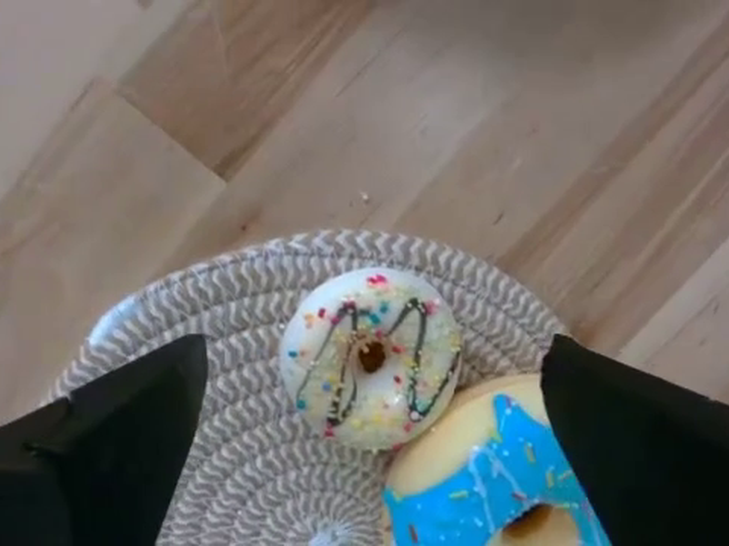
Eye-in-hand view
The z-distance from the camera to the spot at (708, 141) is 15.8 centimetres.
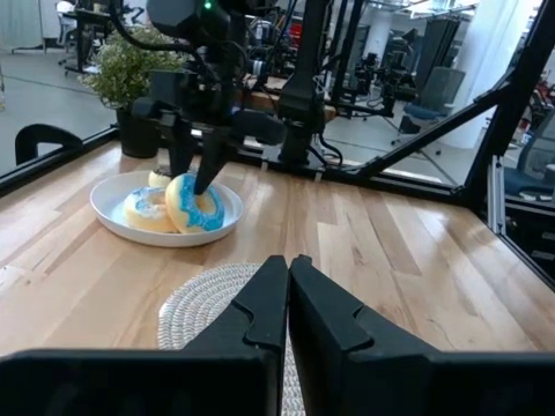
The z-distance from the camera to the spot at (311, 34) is 65.1 centimetres.
